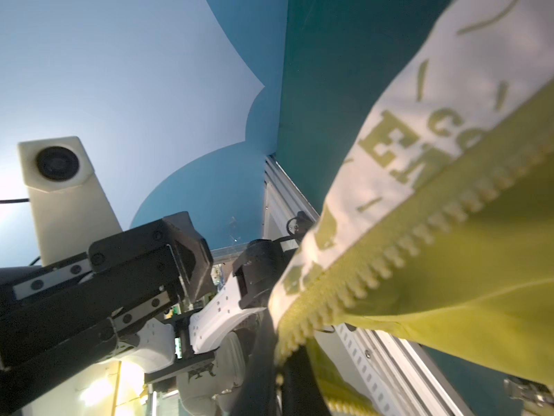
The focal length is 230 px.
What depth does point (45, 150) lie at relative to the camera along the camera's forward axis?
0.14 m

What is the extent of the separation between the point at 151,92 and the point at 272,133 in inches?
10.90

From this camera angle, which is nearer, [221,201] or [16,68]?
[16,68]

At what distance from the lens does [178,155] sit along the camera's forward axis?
1.732 ft

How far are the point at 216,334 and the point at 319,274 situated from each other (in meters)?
0.41

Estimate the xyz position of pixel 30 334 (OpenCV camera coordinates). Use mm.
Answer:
(-136, 65, 130)

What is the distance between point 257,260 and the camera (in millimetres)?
321

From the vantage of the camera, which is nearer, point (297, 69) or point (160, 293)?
point (160, 293)

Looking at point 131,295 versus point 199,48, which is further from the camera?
point 199,48

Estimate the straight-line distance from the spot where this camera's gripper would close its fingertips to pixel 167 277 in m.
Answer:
0.10

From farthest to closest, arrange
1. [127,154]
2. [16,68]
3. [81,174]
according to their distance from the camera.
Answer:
1. [127,154]
2. [16,68]
3. [81,174]

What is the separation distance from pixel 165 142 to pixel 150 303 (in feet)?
1.37

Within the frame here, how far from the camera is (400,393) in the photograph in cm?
29.1

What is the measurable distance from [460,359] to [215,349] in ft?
1.28

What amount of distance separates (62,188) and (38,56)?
38.5cm

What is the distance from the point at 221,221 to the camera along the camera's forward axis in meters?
0.68

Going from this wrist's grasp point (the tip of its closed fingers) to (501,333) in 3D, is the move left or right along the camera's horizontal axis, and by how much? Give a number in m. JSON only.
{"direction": "right", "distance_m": 0.163}

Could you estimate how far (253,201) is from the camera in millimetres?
682

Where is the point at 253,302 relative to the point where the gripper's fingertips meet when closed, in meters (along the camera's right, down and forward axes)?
(-0.030, 0.074, 0.227)

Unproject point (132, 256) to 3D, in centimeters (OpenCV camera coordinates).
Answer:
(-9.9, 3.0, 15.9)

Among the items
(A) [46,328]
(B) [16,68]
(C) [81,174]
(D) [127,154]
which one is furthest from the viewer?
(D) [127,154]

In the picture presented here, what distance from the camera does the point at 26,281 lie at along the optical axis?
0.14 metres

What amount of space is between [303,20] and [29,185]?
0.40 m

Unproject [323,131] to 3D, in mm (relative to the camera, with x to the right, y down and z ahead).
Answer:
(72, -112, 357)

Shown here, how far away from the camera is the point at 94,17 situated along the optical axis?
355 mm

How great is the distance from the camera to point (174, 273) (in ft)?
0.56

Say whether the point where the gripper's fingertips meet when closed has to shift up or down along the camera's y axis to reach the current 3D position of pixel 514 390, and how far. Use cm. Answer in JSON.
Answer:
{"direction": "down", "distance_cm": 7.9}
